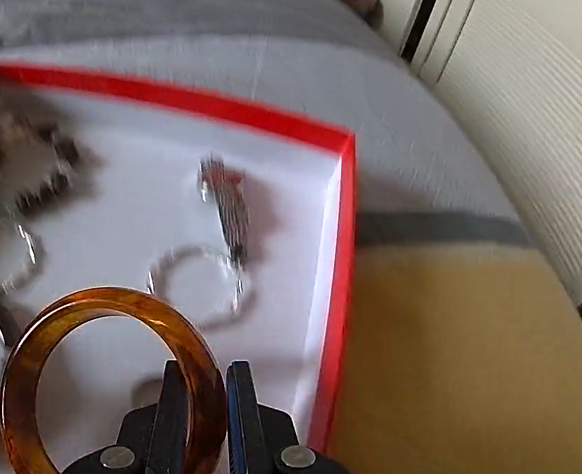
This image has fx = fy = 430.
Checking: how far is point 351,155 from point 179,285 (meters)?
Approx. 0.093 meters

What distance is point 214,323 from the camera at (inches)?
Approx. 6.4 inches

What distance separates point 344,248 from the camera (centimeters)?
Approx. 15.8 centimeters

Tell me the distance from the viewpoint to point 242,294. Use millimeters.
Approx. 173 millimeters

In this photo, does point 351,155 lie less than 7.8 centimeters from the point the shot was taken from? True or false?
False

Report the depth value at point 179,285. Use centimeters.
Approx. 16.8 centimeters

